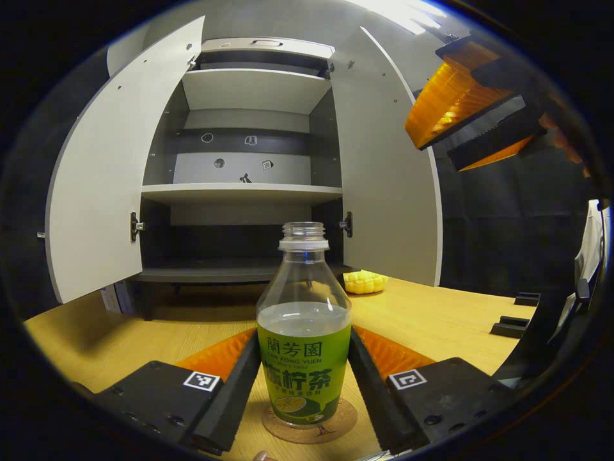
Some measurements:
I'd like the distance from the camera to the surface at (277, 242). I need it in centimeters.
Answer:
67.8 cm.
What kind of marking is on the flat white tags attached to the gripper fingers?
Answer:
Black-and-white square marker patterns
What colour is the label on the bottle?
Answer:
The bottle's label is green.
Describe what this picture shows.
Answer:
A wide-angle view shows a gripper around an uncapped drink bottle on a table, with an open, mostly empty cabinet behind it and another gripper at the upper right.
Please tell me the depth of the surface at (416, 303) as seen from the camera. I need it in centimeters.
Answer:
48.8 cm.
